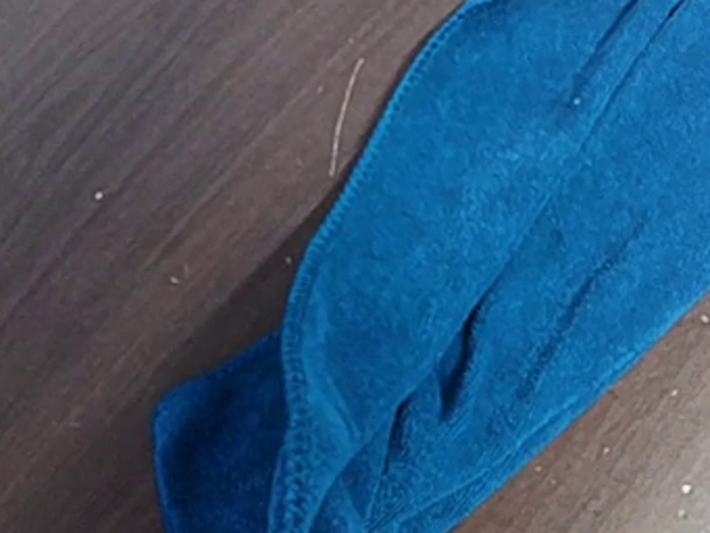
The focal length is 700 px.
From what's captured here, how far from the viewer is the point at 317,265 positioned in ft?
0.785

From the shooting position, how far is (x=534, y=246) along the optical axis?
0.234 m

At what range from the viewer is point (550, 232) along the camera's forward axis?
0.236 meters

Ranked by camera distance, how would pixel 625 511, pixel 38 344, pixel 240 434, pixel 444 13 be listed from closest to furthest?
1. pixel 625 511
2. pixel 240 434
3. pixel 38 344
4. pixel 444 13

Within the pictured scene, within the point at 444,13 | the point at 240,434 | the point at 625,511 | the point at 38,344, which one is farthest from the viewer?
the point at 444,13

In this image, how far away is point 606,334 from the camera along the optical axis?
219 millimetres

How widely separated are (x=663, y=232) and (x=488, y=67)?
3.66 inches

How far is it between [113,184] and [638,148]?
0.209 metres

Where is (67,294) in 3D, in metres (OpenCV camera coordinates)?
(-0.116, 0.010, 0.266)

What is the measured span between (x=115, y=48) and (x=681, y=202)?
9.97 inches

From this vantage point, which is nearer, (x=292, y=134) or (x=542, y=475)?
(x=542, y=475)

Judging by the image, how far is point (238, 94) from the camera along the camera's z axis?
0.937 ft

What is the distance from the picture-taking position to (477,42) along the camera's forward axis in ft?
0.895

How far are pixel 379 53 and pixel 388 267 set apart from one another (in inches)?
3.95

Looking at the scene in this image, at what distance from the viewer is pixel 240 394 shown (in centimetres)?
23.7

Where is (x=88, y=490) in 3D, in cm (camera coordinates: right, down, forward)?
(-9.8, 8.2, 23.6)

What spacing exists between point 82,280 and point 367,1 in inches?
6.69

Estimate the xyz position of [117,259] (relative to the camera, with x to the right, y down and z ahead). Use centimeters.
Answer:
(-9.4, -0.4, 26.8)

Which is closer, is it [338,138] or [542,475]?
[542,475]

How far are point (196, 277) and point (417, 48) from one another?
0.129 m

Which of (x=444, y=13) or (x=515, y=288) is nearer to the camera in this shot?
(x=515, y=288)

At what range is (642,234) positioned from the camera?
0.754ft

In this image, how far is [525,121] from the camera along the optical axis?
9.94 inches
